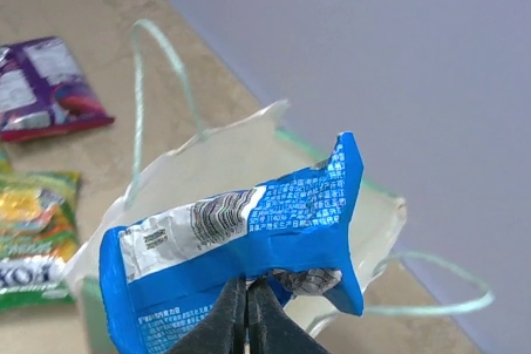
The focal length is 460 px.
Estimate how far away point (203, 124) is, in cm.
61.3
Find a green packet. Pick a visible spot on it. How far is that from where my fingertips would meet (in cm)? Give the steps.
Where the fingertips would meet: at (247, 286), depth: about 15.0 cm
Green packet: at (14, 237), depth: about 47.2 cm
Ahead = object depth - fingertip depth = 47.2 - 15.0 = 32.2 cm
Right of the fingertips: about -24.3 cm
Down from the fingertips: about -1.6 cm
Total distance = sqrt(ahead^2 + right^2 + down^2) = sqrt(32.2^2 + (-24.3)^2 + (-1.6)^2) = 40.4 cm
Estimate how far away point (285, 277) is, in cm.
14.7
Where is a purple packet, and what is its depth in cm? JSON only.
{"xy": [38, 90], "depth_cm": 55.0}
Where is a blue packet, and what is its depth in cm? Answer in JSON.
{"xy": [280, 230], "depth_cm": 14.0}
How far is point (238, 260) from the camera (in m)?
0.146
